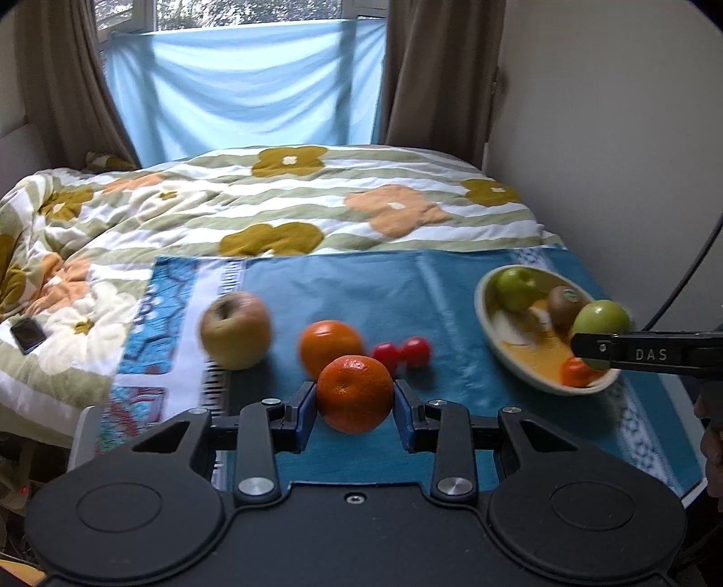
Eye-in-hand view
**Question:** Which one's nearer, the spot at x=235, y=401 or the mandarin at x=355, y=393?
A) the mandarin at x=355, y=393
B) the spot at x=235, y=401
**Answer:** A

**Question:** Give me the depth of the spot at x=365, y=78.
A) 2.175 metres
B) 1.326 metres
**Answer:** B

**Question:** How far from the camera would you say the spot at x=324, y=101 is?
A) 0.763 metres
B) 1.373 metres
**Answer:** B

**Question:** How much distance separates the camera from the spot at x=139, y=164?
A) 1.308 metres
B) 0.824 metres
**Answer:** A

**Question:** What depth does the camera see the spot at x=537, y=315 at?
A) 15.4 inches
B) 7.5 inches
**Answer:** A

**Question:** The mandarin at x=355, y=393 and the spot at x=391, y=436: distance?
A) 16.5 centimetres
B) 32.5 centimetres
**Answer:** A

